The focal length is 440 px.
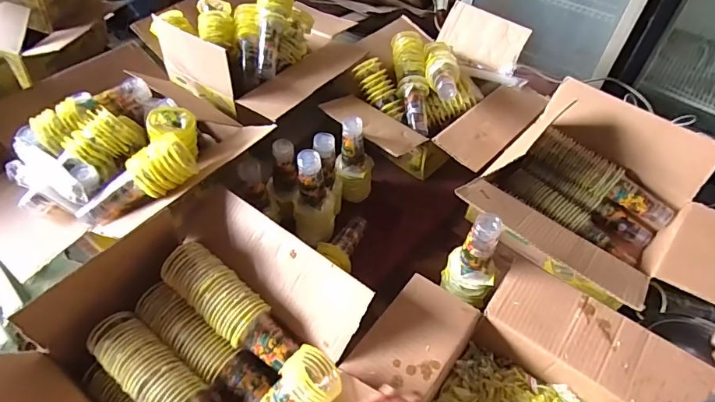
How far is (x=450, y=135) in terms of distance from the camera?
0.934 m

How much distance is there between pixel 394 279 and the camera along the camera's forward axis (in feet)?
2.707

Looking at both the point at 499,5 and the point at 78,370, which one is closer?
the point at 78,370

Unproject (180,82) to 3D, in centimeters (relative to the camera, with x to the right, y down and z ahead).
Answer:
(-41.1, -27.5, 101.2)

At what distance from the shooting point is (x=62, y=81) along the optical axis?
889 mm

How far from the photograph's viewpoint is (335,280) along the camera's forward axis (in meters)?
0.638

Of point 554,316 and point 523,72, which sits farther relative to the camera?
point 523,72

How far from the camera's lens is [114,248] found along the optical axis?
610 mm

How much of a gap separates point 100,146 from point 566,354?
2.619 feet

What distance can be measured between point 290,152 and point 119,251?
333 millimetres

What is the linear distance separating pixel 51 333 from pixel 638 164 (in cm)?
104.5

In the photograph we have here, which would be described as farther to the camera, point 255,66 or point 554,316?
point 255,66

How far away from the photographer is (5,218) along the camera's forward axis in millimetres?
718

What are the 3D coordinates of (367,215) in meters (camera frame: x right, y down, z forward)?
(0.021, 0.031, 0.944)

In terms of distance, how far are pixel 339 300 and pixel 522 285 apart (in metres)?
0.293

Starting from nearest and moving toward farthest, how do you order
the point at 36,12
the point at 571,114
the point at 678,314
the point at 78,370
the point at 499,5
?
the point at 78,370, the point at 678,314, the point at 571,114, the point at 36,12, the point at 499,5

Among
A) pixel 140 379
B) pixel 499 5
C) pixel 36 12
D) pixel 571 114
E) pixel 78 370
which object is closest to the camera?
pixel 140 379

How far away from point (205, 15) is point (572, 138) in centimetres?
84.0

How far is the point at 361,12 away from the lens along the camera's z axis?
52.58 inches

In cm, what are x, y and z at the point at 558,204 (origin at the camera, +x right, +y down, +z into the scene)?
(41.5, 0.7, 89.4)

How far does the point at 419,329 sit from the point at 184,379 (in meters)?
0.339

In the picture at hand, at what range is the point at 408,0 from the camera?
1.294 metres

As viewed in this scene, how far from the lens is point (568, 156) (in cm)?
89.3
